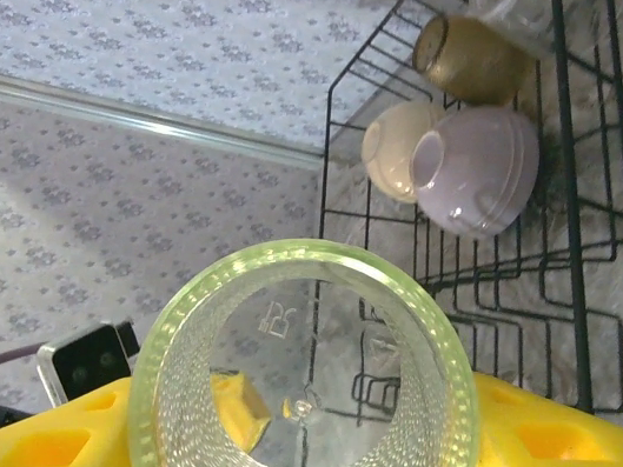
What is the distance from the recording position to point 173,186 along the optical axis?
0.898m

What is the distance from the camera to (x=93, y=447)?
0.210 feet

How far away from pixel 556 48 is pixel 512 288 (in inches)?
8.55

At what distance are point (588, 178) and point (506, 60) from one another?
0.115m

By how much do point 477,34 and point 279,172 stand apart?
2.119 feet

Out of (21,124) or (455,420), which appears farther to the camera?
(21,124)

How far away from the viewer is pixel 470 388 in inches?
2.87

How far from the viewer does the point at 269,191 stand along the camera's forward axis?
966 mm

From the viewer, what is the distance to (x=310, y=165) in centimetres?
100.2

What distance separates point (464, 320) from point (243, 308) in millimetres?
382

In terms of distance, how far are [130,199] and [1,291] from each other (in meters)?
0.265

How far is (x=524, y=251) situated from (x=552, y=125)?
0.106 metres

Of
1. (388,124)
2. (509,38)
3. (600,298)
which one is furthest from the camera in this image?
(388,124)

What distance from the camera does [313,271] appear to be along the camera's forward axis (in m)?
0.084

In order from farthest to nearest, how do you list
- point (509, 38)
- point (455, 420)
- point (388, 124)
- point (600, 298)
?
point (388, 124), point (509, 38), point (600, 298), point (455, 420)

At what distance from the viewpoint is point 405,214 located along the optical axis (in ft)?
1.934

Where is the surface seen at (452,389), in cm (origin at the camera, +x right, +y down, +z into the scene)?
(2.3, 2.5, 7.5)

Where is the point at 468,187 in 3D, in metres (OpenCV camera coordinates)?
(0.121, -0.036, 0.359)

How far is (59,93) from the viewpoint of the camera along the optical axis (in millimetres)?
836

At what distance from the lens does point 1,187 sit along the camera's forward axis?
2.596 feet

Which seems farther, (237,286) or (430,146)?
(430,146)

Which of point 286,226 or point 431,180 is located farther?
point 286,226

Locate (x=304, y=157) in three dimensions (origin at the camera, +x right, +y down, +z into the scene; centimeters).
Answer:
(-1.6, -16.5, 98.9)
